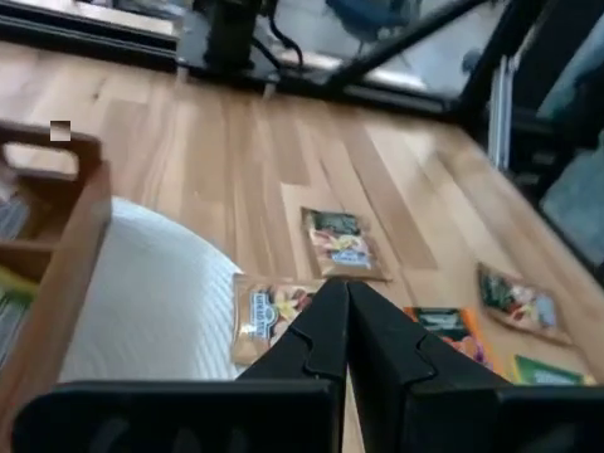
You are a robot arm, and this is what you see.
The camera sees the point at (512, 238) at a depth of 42 cm.
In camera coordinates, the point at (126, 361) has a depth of 22 cm.
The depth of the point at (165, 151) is 38 cm.
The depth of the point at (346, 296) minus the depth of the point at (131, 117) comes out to -32 cm.
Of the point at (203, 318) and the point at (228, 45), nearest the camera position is the point at (203, 318).
